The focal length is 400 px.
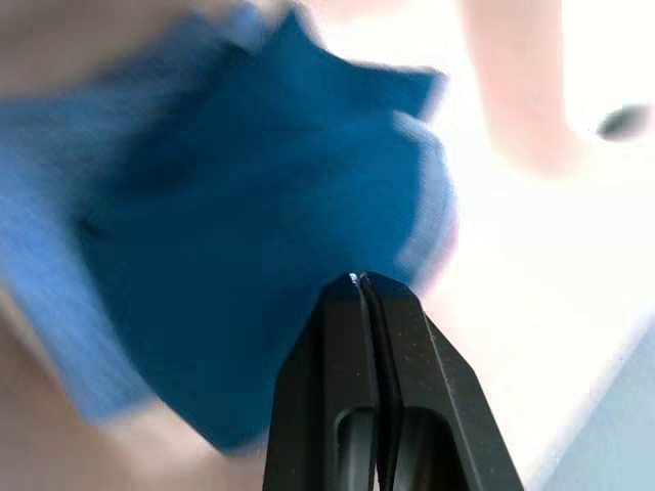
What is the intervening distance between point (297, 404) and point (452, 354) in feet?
0.09

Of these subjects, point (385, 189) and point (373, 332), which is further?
point (385, 189)

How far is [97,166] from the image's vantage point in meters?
0.11

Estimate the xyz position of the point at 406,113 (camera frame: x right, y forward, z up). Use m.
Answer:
(0.025, 0.122, 0.040)

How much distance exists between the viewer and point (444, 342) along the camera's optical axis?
0.230 ft

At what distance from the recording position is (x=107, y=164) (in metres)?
0.11

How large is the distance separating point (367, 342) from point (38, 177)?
0.10 meters

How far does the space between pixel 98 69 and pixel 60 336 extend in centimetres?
7.5

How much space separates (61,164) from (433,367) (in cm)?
10.5

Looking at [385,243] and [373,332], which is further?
[385,243]

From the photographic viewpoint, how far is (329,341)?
6.7 centimetres

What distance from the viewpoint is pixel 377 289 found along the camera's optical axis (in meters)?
0.08

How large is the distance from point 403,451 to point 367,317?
2.3 cm

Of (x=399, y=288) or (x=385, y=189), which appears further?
(x=385, y=189)

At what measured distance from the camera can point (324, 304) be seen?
7.5cm

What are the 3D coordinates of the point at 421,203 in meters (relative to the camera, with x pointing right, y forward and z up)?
(0.027, 0.113, 0.012)

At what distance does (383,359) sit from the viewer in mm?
66

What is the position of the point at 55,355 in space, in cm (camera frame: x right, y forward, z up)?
(-7.6, 11.2, -3.1)

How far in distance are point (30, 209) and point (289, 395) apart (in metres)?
0.09

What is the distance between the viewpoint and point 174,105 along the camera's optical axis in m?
0.11

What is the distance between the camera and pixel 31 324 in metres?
0.11
